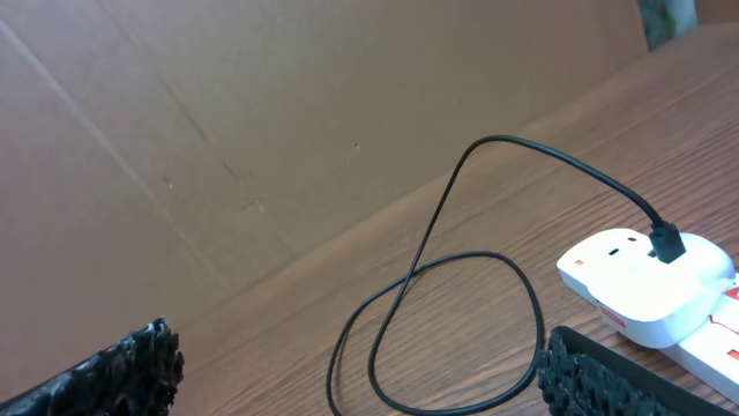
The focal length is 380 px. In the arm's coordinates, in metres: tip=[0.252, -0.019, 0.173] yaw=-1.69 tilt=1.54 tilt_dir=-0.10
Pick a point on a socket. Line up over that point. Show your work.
Socket: at (652, 283)
Going straight down, the gripper lands: below the picture
Error right in the picture ≈ 0.109 m
Error up in the picture ≈ 0.105 m
Picture right, in the arm's axes = (cos(yaw), sin(yaw)) = (cos(-1.69), sin(-1.69)) = (-0.119, -0.993)
Picture up, in the arm's axes = (-sin(yaw), cos(yaw)) = (0.993, -0.119)
Move = error right * picture right + error up * picture up = 0.109 * (-0.119, -0.993) + 0.105 * (0.993, -0.119) = (0.091, -0.121) m
New position = tip + move = (0.252, -0.019) + (0.091, -0.121) = (0.343, -0.140) m
Distance to move = sqrt(0.091^2 + (-0.121)^2) = 0.151 m
Lined up already (within 0.02 m)? 0.151 >= 0.02, so no
